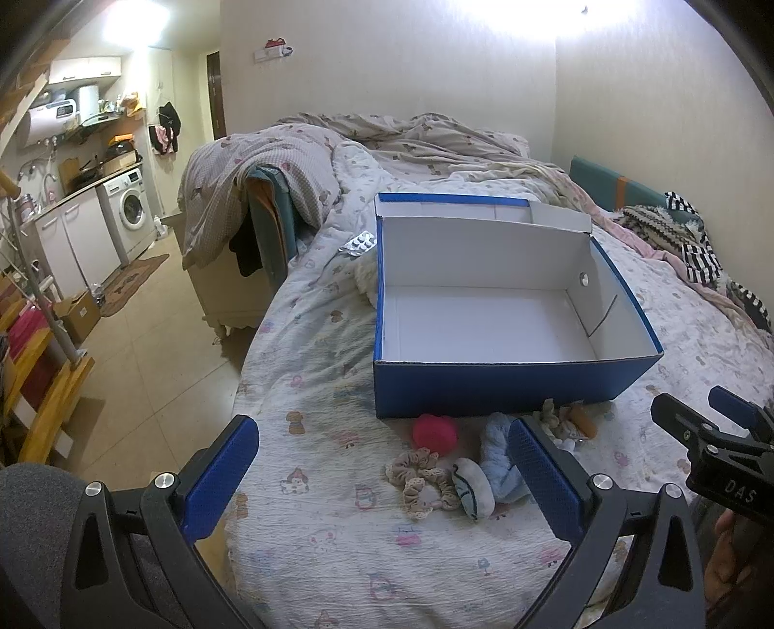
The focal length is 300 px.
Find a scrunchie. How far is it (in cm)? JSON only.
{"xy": [421, 477], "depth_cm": 26.8}
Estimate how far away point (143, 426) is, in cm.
78.6
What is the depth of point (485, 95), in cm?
130.9
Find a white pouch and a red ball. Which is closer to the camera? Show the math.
White pouch: at (472, 486), depth ≈ 23.0 cm
Red ball: at (435, 432), depth ≈ 27.7 cm
Depths: 23.0 < 27.7
Closer to the camera: white pouch
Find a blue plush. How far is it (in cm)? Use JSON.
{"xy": [498, 460], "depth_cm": 24.6}
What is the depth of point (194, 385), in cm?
94.5
